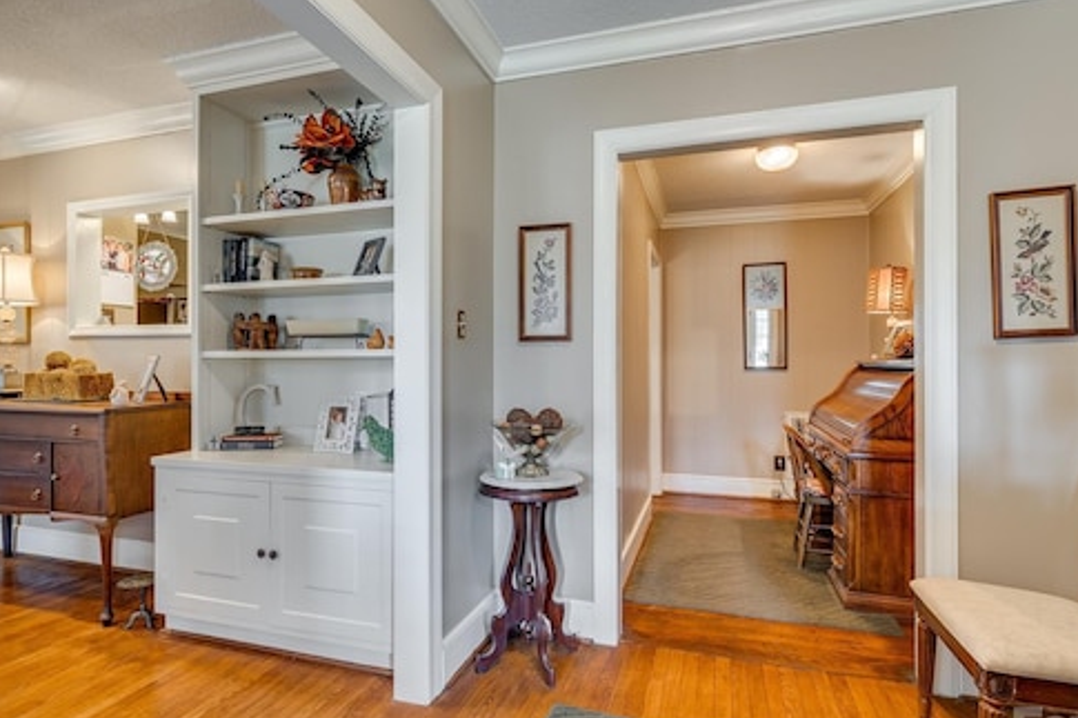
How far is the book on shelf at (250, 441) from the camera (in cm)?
265.0
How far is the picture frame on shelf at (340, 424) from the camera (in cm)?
267.3
